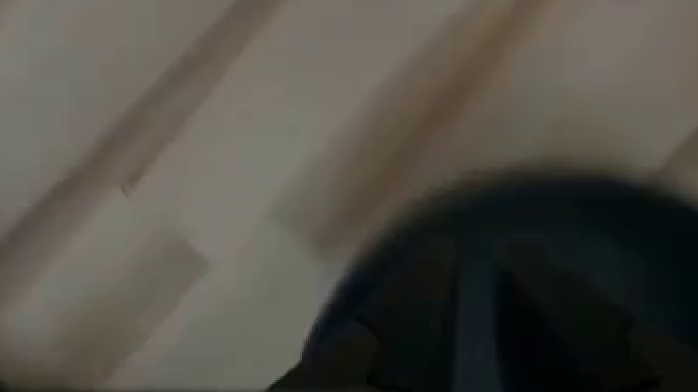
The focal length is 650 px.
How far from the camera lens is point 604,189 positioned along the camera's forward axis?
234 mm

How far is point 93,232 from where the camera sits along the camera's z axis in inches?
10.12

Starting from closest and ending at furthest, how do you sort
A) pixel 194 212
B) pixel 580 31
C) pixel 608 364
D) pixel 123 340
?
pixel 608 364 < pixel 580 31 < pixel 194 212 < pixel 123 340

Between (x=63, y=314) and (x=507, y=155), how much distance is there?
18.3 cm

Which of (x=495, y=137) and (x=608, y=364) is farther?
(x=495, y=137)

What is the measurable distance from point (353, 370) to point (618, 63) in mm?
194

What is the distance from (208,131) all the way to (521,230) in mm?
119

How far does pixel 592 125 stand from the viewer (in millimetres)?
228

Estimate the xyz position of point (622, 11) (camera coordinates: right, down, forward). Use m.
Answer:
(0.095, -0.064, 0.213)

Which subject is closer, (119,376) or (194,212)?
(194,212)

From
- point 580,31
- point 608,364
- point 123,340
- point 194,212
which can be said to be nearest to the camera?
point 608,364

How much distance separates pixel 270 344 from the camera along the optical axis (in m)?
0.269

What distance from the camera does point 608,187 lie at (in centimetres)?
23.3

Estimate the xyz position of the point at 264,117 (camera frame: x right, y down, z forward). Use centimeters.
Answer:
(-2.9, -2.8, 23.6)

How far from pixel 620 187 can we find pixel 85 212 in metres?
0.200

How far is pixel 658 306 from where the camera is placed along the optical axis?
0.227 m

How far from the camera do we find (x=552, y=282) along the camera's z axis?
8.3 centimetres

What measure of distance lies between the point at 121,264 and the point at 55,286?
0.028 m

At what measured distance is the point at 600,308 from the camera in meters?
0.074

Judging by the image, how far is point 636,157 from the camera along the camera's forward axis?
9.08 inches

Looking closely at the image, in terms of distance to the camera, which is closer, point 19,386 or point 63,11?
point 63,11

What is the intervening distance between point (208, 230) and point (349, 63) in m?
0.083

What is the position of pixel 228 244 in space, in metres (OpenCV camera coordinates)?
(-0.045, 0.018, 0.255)
